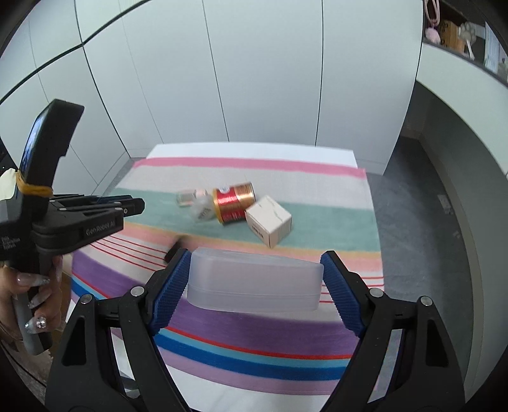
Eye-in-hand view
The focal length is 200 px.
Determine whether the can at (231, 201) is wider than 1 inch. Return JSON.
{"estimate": true}

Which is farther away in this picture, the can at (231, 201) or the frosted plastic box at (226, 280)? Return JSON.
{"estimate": "can"}

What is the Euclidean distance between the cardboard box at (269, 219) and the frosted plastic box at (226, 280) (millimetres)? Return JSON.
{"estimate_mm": 175}

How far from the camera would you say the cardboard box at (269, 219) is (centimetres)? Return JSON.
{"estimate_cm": 26.1}

